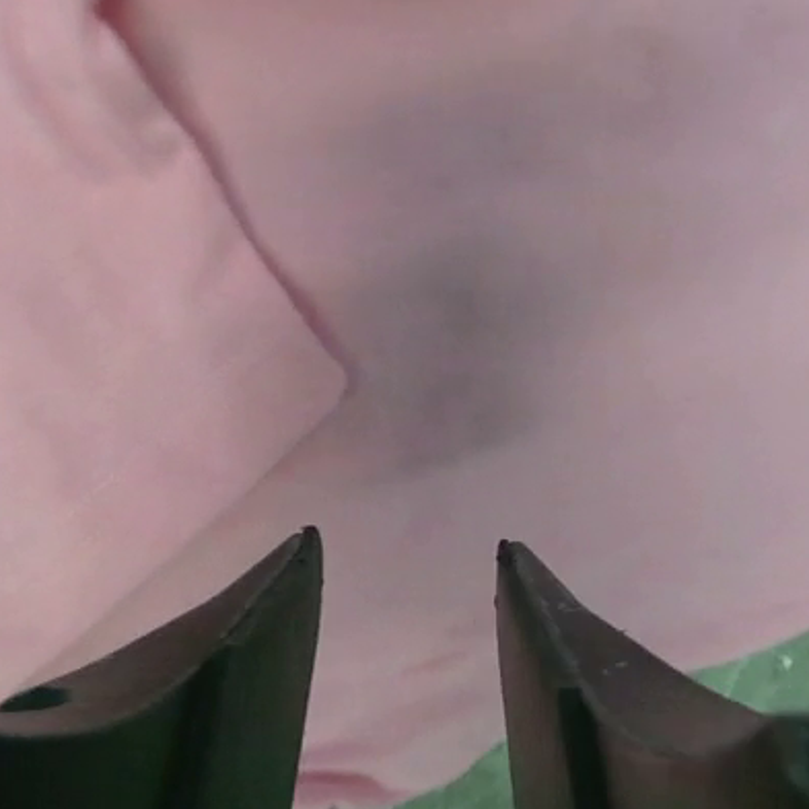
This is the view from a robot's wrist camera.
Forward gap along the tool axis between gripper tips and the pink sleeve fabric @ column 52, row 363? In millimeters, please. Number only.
44
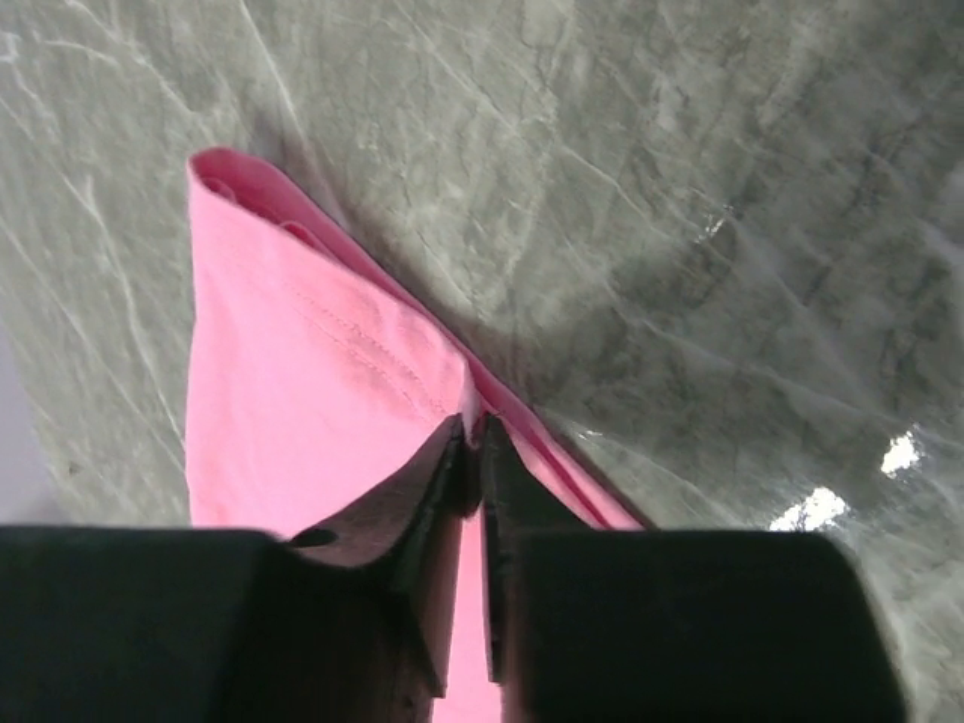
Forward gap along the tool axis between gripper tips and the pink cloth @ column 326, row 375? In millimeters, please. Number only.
38
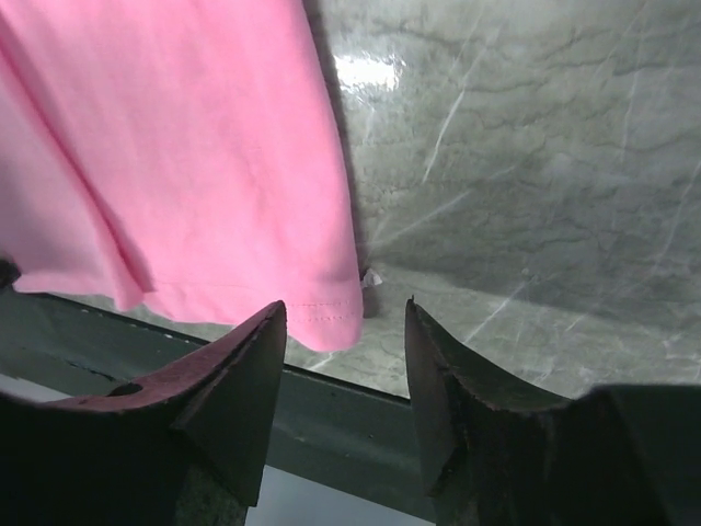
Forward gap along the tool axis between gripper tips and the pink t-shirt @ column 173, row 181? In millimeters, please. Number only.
56
